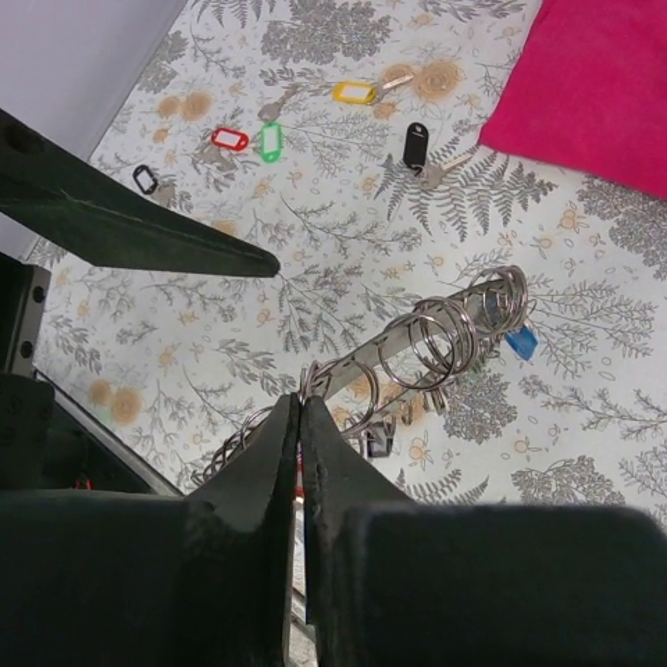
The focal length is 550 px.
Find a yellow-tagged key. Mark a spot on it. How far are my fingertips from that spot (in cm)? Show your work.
Where the fingertips would meet: at (302, 407), depth: about 14.9 cm
Yellow-tagged key: at (348, 91), depth: about 55.9 cm
Ahead = object depth - fingertip depth = 55.9 - 14.9 = 41.0 cm
Right of the fingertips: about 4.5 cm
Down from the fingertips: about -27.5 cm
Total distance = sqrt(ahead^2 + right^2 + down^2) = sqrt(41.0^2 + 4.5^2 + (-27.5)^2) = 49.6 cm
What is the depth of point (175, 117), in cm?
64.4
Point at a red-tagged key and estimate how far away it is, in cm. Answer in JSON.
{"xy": [224, 138], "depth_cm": 60.5}
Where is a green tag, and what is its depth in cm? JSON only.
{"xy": [270, 135], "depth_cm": 58.3}
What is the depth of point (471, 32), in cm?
52.3
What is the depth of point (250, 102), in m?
0.606
